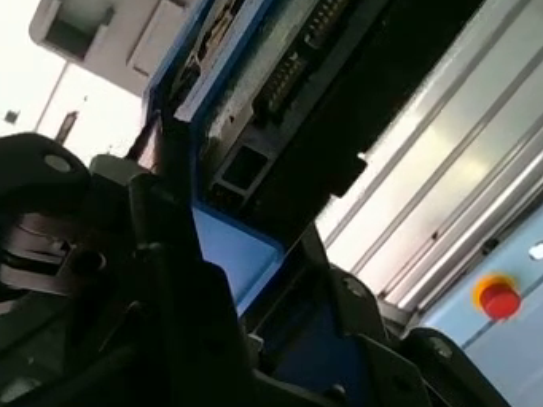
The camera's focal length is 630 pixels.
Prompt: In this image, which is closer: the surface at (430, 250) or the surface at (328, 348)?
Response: The surface at (328, 348) is closer to the camera.

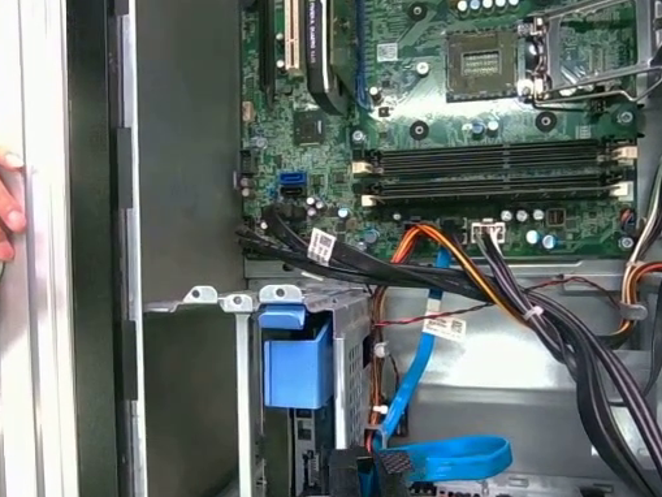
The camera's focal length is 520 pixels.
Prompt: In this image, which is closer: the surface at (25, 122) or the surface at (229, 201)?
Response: The surface at (229, 201) is closer to the camera.

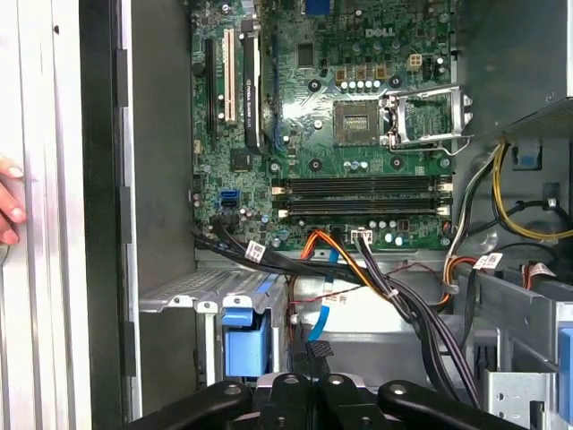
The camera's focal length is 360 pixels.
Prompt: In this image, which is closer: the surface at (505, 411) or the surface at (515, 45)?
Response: The surface at (505, 411) is closer to the camera.

